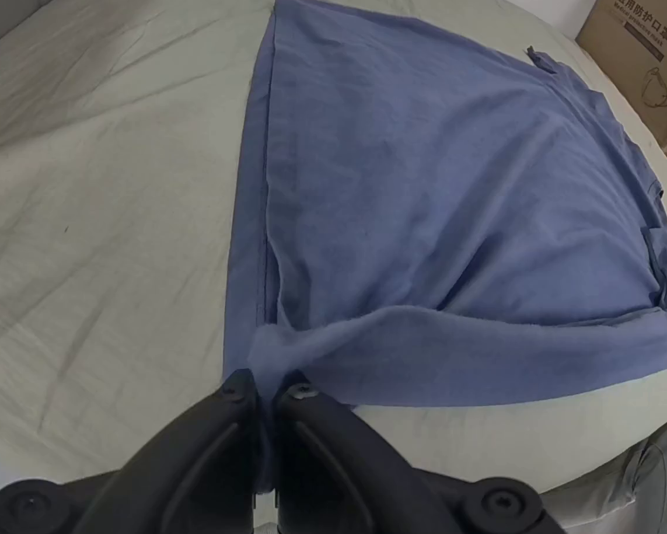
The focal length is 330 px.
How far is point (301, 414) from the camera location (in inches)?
3.24

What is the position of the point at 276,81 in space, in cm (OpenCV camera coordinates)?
(-4.0, -14.6, 23.2)

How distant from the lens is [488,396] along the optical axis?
159mm

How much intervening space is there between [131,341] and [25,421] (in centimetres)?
6.9

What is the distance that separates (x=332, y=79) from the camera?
0.25 metres

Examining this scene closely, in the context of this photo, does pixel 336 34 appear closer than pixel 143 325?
No

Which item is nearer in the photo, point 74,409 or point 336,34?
point 74,409

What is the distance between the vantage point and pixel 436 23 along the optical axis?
403mm

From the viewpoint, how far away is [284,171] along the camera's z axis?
19.2 centimetres

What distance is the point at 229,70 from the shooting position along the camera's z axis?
0.23 meters

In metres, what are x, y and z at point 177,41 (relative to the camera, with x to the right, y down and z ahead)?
(-0.138, -0.213, 0.237)

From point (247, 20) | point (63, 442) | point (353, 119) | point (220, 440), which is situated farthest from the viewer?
point (247, 20)

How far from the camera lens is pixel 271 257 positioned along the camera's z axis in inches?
6.45

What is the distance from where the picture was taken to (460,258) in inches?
7.59

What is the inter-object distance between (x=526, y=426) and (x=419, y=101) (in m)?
0.26

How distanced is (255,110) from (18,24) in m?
0.43

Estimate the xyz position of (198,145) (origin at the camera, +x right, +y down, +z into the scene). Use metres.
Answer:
(-0.084, -0.077, 0.187)

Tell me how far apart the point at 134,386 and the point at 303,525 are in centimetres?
9.1

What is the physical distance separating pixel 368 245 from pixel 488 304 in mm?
81

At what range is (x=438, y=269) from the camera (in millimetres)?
186

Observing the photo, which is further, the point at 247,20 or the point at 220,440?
the point at 247,20

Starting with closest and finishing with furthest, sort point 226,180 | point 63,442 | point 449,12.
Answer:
1. point 63,442
2. point 226,180
3. point 449,12

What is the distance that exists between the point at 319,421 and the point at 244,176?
147mm
